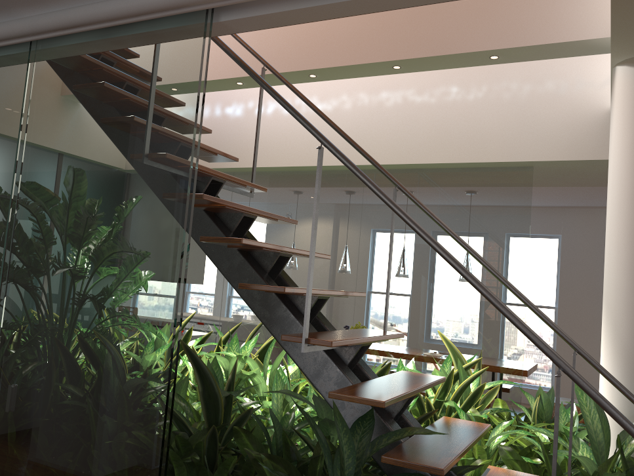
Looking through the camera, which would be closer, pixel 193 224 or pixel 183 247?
pixel 183 247

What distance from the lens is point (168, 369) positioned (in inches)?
75.7

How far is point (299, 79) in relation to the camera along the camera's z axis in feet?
12.6

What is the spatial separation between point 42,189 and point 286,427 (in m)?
1.43

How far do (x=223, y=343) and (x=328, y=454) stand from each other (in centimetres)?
254

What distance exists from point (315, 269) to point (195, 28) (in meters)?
2.68

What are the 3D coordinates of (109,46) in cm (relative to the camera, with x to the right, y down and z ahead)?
(-80, -73, 222)

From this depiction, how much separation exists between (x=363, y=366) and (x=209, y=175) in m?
1.09

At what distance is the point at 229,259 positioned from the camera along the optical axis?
8.10 feet

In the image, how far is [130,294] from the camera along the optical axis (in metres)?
2.03

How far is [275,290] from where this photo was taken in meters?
2.06

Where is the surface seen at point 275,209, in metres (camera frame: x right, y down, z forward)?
(-0.34, -0.23, 4.71)

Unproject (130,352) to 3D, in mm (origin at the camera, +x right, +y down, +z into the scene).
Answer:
(-643, 395, 2004)

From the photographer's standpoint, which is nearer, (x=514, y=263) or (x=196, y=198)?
(x=196, y=198)

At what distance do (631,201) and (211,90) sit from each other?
282 cm

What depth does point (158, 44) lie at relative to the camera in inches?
82.9

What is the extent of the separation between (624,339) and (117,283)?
2222 mm

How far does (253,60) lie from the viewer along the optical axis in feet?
12.6

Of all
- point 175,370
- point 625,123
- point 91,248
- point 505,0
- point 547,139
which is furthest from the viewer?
point 547,139

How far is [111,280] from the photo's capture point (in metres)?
2.08

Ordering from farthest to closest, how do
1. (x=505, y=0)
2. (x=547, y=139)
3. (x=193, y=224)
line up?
1. (x=547, y=139)
2. (x=505, y=0)
3. (x=193, y=224)

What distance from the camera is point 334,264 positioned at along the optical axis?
4424 mm
